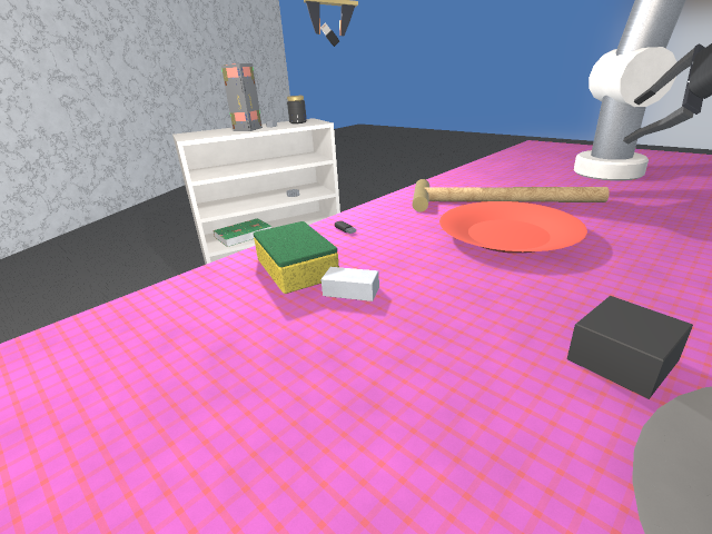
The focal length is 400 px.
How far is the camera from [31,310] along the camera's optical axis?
1742 millimetres

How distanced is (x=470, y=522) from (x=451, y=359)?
135mm

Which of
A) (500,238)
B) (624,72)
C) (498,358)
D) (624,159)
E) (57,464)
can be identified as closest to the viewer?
(57,464)

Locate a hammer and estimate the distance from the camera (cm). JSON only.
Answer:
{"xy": [506, 194], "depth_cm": 67.5}

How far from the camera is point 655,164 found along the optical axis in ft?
2.82

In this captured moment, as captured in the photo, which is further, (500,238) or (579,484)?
(500,238)

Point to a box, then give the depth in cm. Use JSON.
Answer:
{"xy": [629, 344], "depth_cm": 28.9}

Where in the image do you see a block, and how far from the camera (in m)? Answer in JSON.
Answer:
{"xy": [350, 284], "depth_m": 0.426}

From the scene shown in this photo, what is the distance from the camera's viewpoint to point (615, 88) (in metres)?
0.71

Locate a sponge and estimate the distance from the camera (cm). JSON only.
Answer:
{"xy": [295, 255], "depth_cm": 44.9}

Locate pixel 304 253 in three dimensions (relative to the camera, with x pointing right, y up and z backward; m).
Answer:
(-0.059, 0.016, -0.453)

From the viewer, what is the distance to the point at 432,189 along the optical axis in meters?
0.70

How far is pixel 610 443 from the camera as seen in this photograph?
0.851 feet

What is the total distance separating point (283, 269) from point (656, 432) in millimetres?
341

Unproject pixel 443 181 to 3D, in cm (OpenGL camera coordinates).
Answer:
(18.0, 17.6, -82.6)

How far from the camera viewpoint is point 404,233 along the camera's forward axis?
1.946ft

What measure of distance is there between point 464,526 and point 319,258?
0.30m

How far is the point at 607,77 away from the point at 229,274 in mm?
745

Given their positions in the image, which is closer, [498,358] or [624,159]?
[498,358]

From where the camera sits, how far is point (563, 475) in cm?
24.1

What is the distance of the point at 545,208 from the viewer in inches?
23.60
